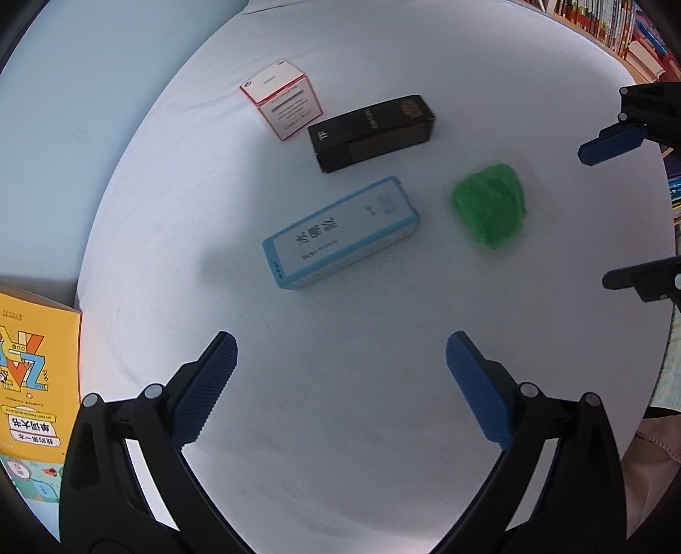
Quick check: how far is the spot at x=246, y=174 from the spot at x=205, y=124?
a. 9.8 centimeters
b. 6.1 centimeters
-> a.
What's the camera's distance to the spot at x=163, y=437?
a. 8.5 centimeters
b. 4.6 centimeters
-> b.
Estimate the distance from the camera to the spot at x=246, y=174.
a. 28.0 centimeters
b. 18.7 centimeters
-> b.
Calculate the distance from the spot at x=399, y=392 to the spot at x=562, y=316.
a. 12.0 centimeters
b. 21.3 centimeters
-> a.
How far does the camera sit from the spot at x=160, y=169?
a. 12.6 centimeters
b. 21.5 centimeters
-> b.
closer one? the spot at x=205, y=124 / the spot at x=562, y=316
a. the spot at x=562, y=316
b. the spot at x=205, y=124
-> a.
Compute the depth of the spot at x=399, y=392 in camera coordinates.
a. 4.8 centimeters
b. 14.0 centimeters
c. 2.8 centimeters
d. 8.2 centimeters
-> b.
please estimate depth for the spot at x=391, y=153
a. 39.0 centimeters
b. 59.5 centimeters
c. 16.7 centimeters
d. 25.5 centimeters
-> c.
